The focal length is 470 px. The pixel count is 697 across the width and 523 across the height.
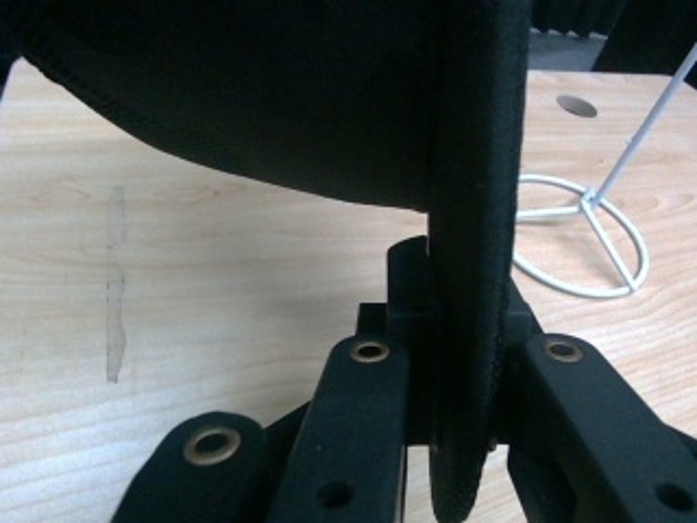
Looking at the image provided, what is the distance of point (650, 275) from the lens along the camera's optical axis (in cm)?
34.3

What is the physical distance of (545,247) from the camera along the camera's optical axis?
1.137ft

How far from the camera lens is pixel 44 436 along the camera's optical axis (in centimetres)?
22.1

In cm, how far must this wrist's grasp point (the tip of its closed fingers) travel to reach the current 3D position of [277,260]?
20.8

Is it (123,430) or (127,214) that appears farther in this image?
(127,214)

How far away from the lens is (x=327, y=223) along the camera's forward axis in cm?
33.5

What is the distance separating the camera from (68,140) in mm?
357

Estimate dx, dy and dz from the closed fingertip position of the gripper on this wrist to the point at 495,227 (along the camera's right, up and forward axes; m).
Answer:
(0.005, 0.000, -0.042)

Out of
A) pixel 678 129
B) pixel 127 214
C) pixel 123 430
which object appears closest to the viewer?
pixel 123 430

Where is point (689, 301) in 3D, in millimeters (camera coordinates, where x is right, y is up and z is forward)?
(255, -30, 329)

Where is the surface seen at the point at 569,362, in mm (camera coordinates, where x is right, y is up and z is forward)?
(34, -16, 69)

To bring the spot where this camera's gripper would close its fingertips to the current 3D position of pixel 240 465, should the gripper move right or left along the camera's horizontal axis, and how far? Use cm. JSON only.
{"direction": "left", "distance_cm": 2.8}

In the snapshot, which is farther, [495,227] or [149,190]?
[149,190]

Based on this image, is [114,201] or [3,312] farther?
[114,201]

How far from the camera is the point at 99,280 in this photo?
0.919ft

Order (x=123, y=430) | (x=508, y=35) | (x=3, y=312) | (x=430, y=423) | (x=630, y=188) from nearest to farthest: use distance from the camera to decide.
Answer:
1. (x=508, y=35)
2. (x=430, y=423)
3. (x=123, y=430)
4. (x=3, y=312)
5. (x=630, y=188)

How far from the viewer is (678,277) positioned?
34.6cm

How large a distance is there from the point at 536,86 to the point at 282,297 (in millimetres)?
436

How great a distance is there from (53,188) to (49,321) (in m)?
0.108

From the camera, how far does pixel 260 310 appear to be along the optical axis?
27.9cm

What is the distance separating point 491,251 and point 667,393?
283mm

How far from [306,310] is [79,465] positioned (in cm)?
12.8

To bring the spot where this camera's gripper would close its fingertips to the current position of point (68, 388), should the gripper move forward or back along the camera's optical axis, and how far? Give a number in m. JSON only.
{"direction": "forward", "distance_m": 0.129}

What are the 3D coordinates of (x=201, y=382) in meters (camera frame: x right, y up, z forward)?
(-0.073, -0.061, 0.246)

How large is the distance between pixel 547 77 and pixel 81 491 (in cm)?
60.2

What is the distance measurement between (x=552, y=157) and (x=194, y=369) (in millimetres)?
367

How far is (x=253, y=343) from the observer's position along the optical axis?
0.264 m
